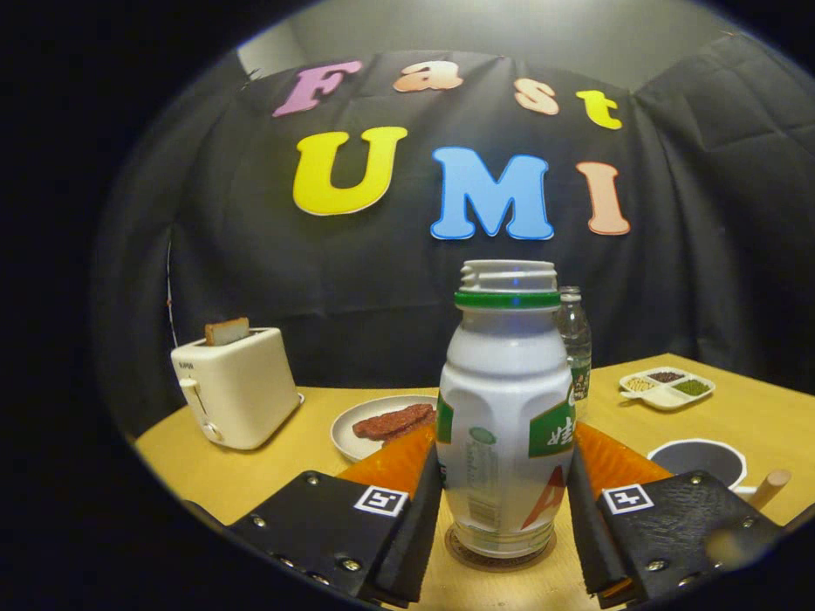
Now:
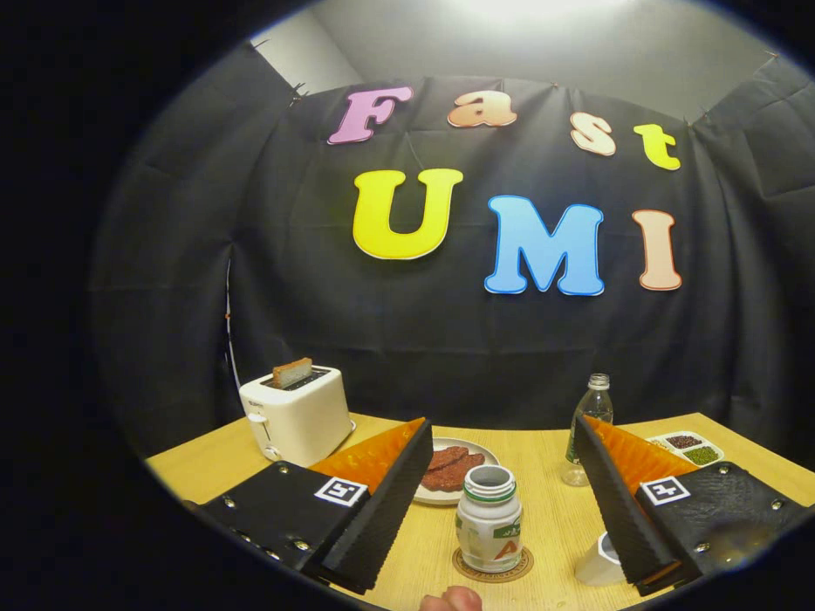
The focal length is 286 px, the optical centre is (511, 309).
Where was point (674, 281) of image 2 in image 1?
[623, 226]
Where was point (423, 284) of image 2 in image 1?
[367, 238]
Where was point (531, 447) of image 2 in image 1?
hidden
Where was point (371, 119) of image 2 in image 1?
[318, 90]
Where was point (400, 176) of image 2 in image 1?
[344, 136]
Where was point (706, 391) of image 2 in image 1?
[670, 334]
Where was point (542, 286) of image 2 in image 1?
[490, 231]
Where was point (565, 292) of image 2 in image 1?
[514, 237]
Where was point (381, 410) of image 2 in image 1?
[332, 380]
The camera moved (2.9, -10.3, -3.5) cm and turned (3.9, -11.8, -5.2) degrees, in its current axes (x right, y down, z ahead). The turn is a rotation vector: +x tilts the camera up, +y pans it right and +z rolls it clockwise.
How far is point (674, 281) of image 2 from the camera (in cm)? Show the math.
Match in image 1: (623, 226)
Lens distortion: too large to triangulate
Depth: about 76.6 cm
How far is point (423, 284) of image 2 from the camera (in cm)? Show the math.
Match in image 1: (367, 238)
Lens distortion: too large to triangulate
Depth: about 69.0 cm
